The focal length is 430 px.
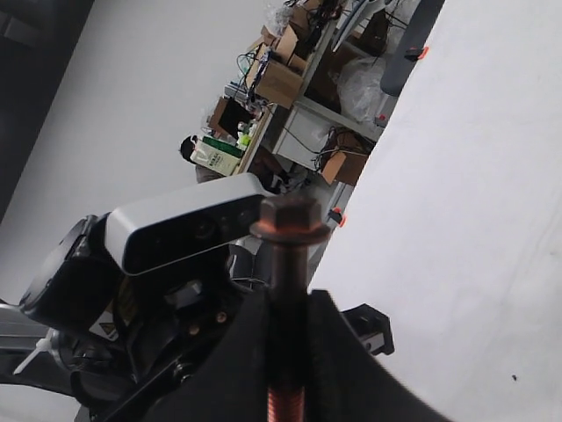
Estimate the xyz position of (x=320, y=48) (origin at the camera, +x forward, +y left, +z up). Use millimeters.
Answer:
(2044, -160, 672)

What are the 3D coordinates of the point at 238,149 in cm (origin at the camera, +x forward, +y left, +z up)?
(282.9, 31.5, 26.9)

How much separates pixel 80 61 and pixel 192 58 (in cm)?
88.3

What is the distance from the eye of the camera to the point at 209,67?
11.395ft

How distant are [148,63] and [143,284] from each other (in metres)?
3.603

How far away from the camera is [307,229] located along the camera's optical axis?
0.093 metres

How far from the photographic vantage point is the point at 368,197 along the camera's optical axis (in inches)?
24.46

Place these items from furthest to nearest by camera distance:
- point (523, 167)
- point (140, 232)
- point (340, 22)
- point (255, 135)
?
point (255, 135), point (340, 22), point (523, 167), point (140, 232)

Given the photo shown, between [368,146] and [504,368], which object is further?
[368,146]

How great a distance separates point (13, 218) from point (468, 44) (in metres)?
4.021

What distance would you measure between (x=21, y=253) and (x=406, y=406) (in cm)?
426.5

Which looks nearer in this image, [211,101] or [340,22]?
[340,22]

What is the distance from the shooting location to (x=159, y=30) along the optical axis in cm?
341.9

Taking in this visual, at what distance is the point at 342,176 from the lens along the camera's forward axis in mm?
2307

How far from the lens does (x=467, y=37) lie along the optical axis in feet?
1.799

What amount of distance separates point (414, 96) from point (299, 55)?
158.0cm

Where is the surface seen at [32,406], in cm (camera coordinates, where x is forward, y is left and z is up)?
(312.8, 183.8, -156.0)

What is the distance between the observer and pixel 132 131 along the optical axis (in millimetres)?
3517

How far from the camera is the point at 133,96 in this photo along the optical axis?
3.483 m

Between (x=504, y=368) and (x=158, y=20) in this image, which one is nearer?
(x=504, y=368)

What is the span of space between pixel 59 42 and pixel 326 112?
2.534 m

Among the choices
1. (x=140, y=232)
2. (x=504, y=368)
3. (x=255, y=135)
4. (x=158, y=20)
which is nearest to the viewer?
(x=140, y=232)

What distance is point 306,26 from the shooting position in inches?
83.72
